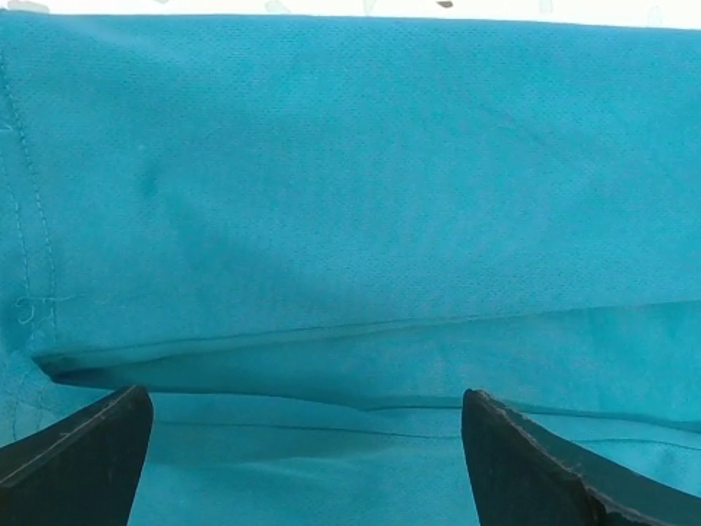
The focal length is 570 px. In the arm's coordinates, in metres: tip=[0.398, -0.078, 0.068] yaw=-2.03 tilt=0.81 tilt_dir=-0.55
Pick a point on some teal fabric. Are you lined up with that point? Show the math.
Teal fabric: pixel (308, 227)
Spot straight below the gripper: (297, 370)
Error right in the picture ~ 0.004 m
Error up in the picture ~ 0.050 m
Picture right, in the arm's axes = (cos(yaw), sin(yaw)) = (cos(-2.03), sin(-2.03)) = (-0.443, -0.896)
Picture up, in the arm's axes = (-sin(yaw), cos(yaw)) = (0.896, -0.443)
Move = error right * picture right + error up * picture up = 0.004 * (-0.443, -0.896) + 0.050 * (0.896, -0.443) = (0.043, -0.026) m
New position = tip + move = (0.398, -0.078) + (0.043, -0.026) = (0.441, -0.104) m
Length of the move = sqrt(0.043**2 + (-0.026)**2) = 0.050 m
Lined up (within 0.02 m)? 0.050 >= 0.02, so no
